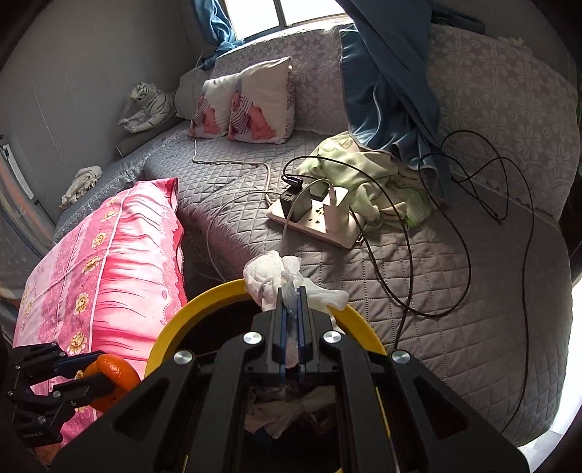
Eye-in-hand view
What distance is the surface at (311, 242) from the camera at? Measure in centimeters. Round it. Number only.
42
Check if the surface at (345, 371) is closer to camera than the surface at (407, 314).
yes
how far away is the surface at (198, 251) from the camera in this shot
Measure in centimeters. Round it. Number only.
64
